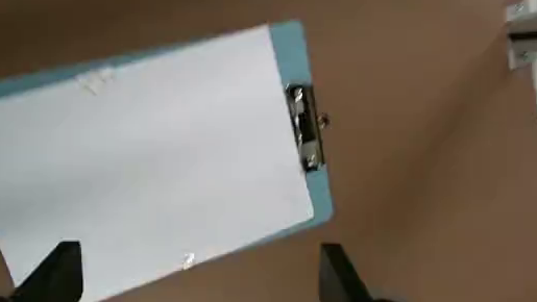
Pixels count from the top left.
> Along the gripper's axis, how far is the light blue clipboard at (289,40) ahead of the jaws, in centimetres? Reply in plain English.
Along the gripper's pointing direction, the light blue clipboard at (289,40) lies ahead of the fingertips by 27.5 cm.
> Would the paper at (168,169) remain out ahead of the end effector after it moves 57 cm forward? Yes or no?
No
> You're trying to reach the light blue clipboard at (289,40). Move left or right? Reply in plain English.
The lateral correction needed for the light blue clipboard at (289,40) is to the right.
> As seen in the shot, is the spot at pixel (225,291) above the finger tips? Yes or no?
No.
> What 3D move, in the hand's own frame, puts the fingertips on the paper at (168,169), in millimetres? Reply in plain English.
Using the gripper's own axes, the move from the fingertips to the paper at (168,169) is 51 mm left, 30 mm down and 240 mm forward.
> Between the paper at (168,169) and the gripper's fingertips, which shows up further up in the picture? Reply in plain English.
In the picture, the paper at (168,169) appears further up.
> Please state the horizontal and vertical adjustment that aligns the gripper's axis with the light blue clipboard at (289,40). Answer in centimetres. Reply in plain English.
In the gripper's frame, pointing the fingers straight at the light blue clipboard at (289,40) calls for a shift of 7.0 cm right and 9.7 cm up.
